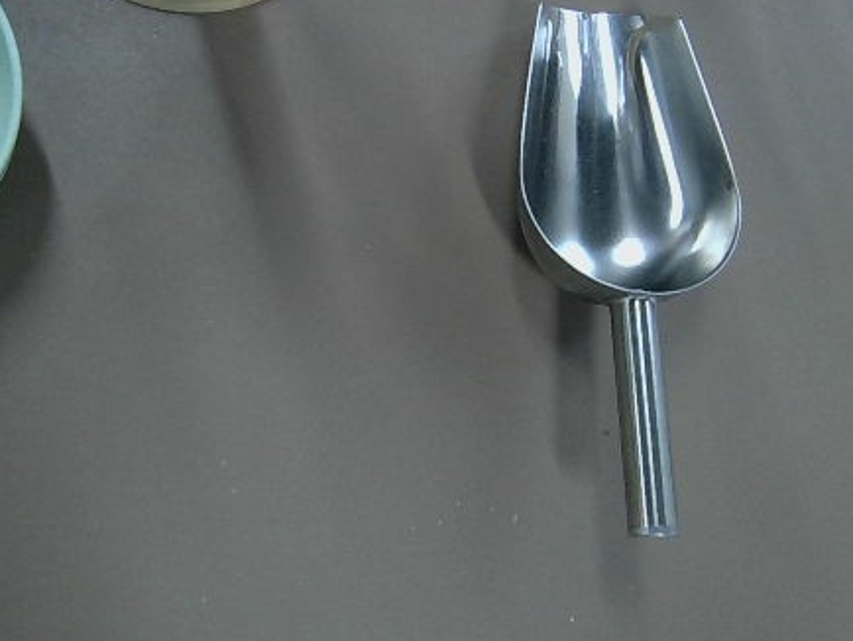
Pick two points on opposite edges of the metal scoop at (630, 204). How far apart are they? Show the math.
Actual size ≈ 22.7 cm
Edge pixels: (630, 16), (630, 529)
Apparent size = 529 - 16 = 513 px
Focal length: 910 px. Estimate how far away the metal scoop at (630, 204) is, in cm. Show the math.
Depth = focal length * actual size / apparent size = 910 * 22.7 / 513 = 40.3 cm
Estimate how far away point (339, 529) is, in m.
0.378
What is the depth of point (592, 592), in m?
0.394
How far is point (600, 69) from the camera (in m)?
0.405
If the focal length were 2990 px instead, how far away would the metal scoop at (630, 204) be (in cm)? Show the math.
Depth = focal length * actual size / apparent size = 2990 * 22.7 / 513 = 132.3 cm
